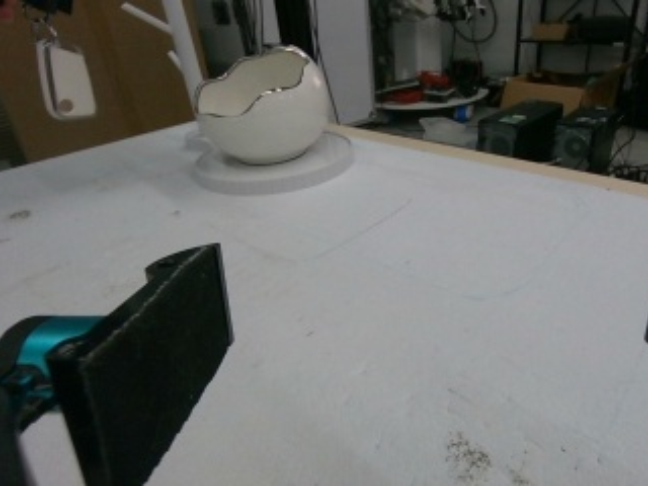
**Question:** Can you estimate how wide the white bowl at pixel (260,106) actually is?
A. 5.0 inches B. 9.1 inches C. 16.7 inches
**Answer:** A

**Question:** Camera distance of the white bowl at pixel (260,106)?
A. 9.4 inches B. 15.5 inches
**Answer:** B

